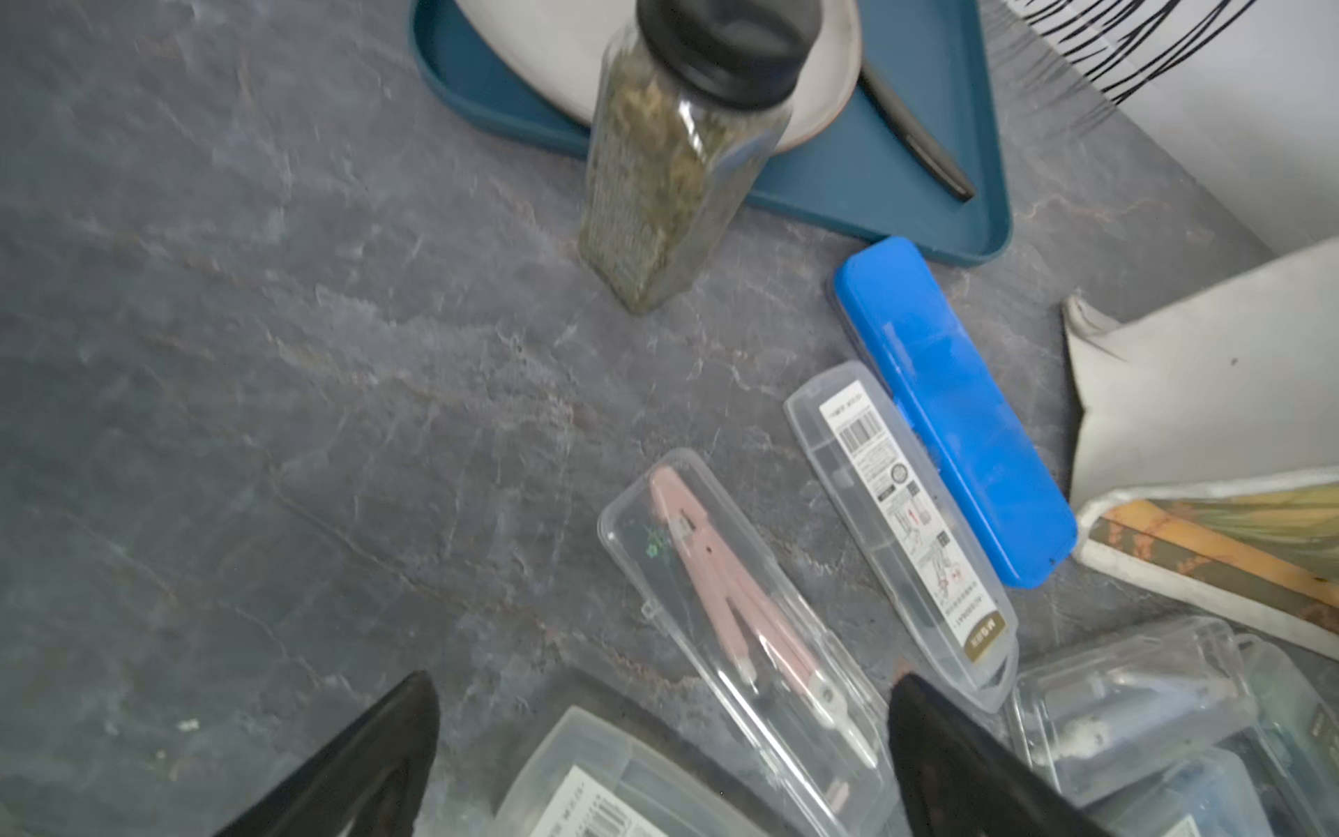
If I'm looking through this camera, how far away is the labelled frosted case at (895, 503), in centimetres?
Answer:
I'd say 19.0 centimetres.
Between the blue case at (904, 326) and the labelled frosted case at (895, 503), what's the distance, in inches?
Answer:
Best guess: 3.1 inches.
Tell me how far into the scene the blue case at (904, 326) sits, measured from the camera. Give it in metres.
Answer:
Around 0.216 metres.
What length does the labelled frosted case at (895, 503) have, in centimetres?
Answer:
That's around 14.4 centimetres.
